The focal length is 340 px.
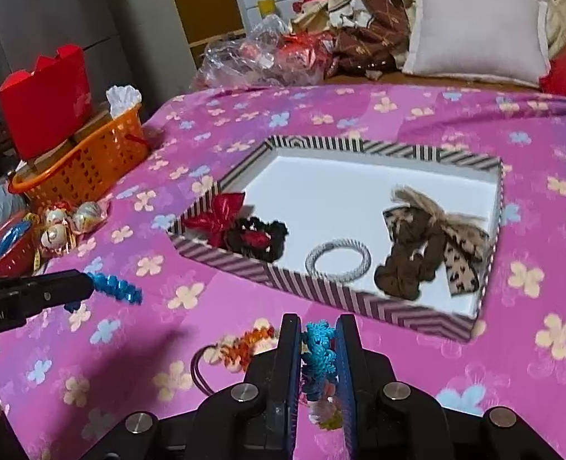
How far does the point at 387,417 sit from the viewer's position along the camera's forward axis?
6.5 centimetres

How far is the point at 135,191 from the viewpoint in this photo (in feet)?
1.918

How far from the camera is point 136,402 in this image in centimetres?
25.8

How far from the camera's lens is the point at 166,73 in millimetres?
1621

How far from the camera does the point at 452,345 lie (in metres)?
0.228

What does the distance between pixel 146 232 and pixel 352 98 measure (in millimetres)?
464

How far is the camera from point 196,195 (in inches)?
19.89

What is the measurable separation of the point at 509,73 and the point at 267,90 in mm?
637

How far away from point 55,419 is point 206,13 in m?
1.511

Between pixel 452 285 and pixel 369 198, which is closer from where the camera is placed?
pixel 452 285

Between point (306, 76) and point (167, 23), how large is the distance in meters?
1.045

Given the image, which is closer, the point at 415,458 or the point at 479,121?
the point at 415,458

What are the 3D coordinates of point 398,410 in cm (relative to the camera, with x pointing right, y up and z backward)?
(2.4, -3.8, -6.3)

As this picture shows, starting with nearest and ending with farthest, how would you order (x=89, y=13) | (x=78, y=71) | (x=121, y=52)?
1. (x=78, y=71)
2. (x=89, y=13)
3. (x=121, y=52)

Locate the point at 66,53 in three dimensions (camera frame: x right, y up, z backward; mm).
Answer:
(-420, 336, -498)

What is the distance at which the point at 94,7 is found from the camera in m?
1.112

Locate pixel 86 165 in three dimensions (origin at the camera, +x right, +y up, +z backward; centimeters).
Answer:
(-38.0, 12.5, -57.6)

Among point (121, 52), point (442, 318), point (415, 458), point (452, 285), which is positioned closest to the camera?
point (415, 458)

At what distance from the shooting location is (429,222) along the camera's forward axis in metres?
0.295

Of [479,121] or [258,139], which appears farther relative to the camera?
[258,139]

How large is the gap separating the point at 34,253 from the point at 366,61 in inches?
35.49

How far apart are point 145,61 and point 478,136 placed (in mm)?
1765

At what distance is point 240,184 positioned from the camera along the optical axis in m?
0.469
